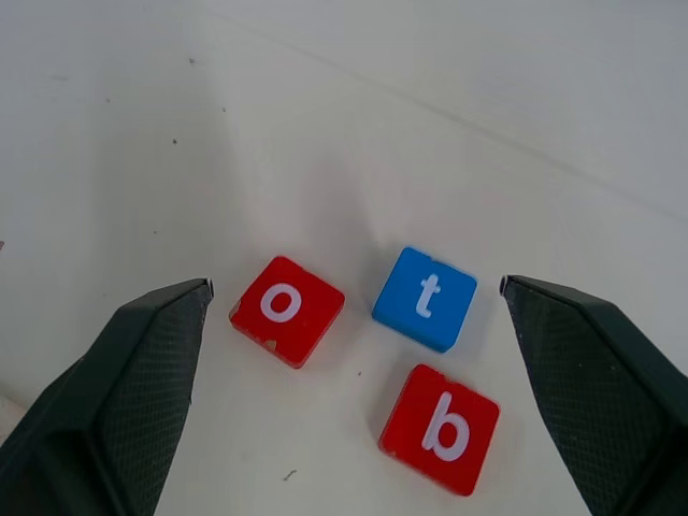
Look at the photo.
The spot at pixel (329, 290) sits 15.7 cm from the camera.
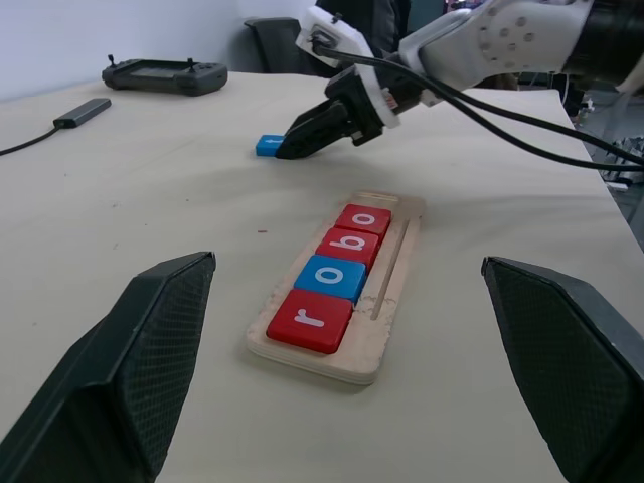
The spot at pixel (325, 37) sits 32.5 cm from the camera.
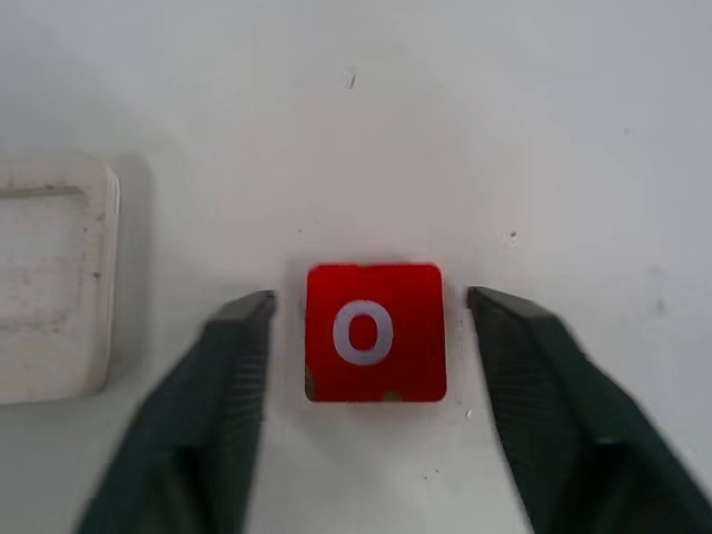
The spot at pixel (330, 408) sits 10.7 cm from the camera.
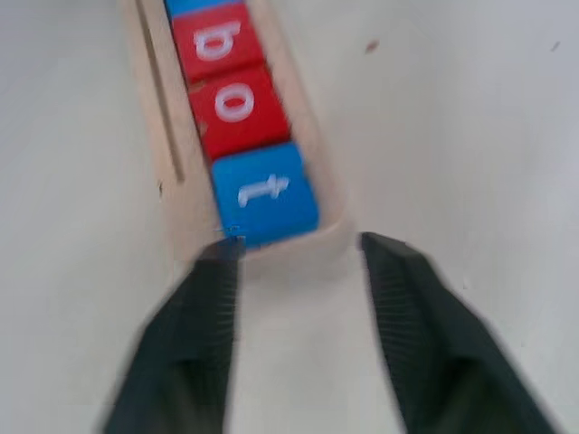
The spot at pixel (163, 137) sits 12.4 cm from the camera.
